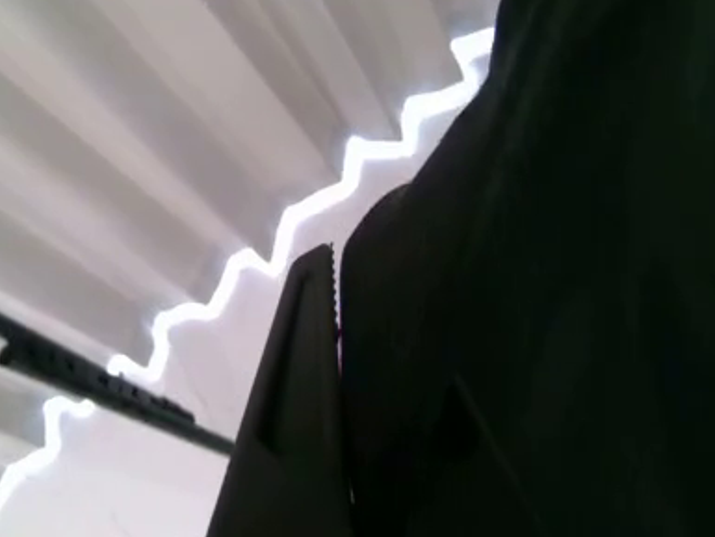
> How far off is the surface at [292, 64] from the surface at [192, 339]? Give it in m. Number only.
0.65
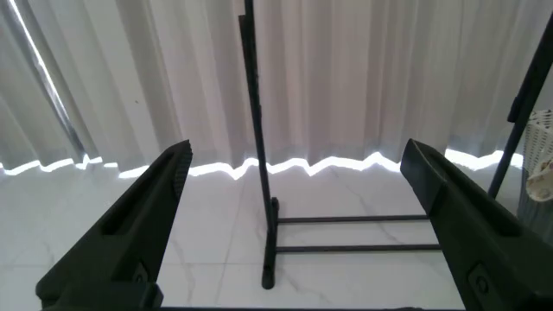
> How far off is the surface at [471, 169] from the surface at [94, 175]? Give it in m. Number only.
1.82
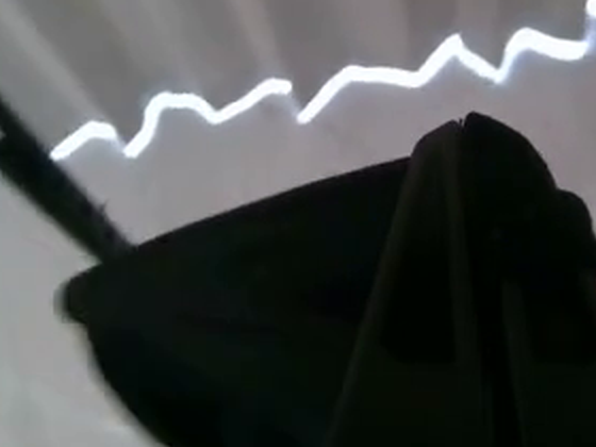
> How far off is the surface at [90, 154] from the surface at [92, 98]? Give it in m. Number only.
0.13
